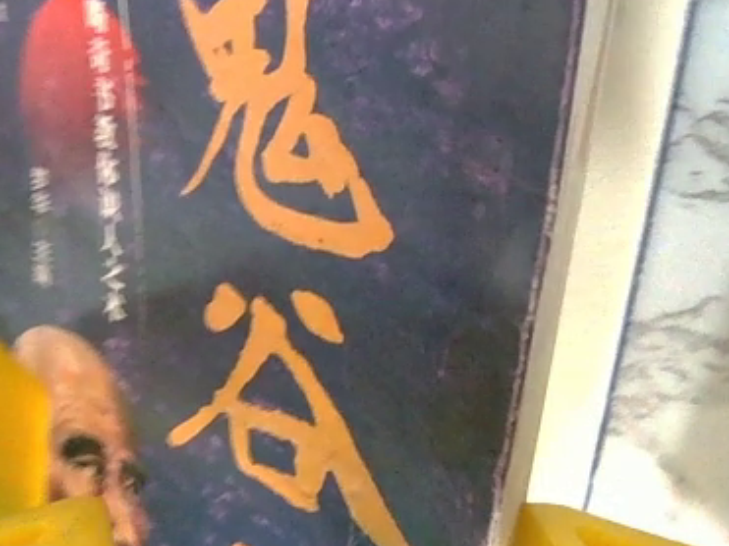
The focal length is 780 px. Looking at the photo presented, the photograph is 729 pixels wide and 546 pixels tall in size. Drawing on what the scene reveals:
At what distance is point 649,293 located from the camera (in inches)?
4.17

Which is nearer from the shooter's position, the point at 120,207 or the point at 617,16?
the point at 617,16

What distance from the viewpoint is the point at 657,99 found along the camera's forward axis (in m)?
0.101

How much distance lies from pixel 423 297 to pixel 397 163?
0.019 m

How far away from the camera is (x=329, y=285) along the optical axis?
115 millimetres

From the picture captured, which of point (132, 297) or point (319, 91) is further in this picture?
point (132, 297)

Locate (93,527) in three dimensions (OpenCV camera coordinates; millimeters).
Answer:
(-30, 28, 85)

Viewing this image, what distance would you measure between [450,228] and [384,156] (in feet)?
0.045

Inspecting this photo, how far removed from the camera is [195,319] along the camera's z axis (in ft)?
0.418

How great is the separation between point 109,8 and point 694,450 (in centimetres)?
10.9

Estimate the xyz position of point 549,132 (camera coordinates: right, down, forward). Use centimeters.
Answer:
(2.3, -1.8, 9.9)

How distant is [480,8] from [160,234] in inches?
2.48

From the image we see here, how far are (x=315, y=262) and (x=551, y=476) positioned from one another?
0.154ft

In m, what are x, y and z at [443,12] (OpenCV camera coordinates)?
(0.010, -0.034, 0.100)

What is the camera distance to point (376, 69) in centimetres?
10.5

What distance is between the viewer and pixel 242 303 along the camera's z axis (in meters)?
0.123

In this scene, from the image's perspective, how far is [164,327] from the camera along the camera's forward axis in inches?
5.15

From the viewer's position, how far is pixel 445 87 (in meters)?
0.102

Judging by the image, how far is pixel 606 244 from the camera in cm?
10.7

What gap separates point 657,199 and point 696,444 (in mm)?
33
